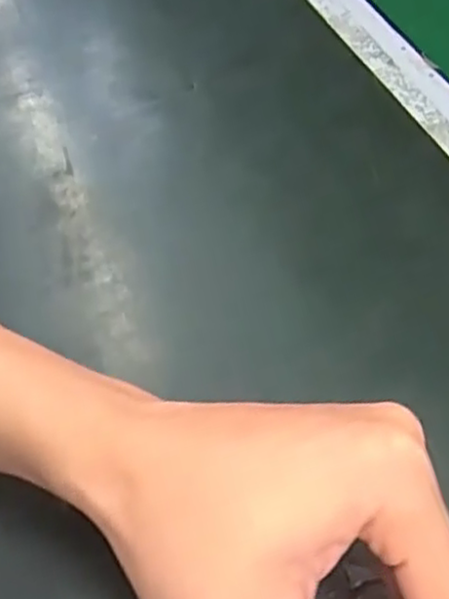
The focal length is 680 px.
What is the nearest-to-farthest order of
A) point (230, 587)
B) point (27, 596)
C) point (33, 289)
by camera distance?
1. point (230, 587)
2. point (27, 596)
3. point (33, 289)

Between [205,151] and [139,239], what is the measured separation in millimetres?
65

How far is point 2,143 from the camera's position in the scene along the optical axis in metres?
0.380

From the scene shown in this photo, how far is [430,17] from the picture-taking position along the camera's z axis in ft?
3.090

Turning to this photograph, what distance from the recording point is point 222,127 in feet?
1.248

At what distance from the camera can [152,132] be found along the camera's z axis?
1.273ft

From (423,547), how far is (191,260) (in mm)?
197

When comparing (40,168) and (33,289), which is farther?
(40,168)

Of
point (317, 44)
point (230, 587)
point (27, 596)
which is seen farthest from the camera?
point (317, 44)

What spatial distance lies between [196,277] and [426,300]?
11.2 cm

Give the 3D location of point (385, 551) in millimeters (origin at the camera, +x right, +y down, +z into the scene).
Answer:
(40, 62, 181)

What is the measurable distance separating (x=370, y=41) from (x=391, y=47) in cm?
1.4

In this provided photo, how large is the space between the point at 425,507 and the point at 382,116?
0.266 meters

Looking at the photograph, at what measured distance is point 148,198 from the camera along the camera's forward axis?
36.5 cm

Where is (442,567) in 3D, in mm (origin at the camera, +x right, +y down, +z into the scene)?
(54, 65, 181)

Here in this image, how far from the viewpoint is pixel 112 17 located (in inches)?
17.52

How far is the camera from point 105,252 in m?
0.348

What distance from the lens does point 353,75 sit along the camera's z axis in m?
0.413

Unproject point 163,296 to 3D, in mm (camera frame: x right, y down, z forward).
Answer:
(-29, -2, 335)

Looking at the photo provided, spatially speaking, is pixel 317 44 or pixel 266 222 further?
pixel 317 44

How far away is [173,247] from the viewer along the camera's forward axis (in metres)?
0.351

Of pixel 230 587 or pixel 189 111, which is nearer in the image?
pixel 230 587

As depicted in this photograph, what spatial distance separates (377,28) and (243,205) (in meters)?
0.184
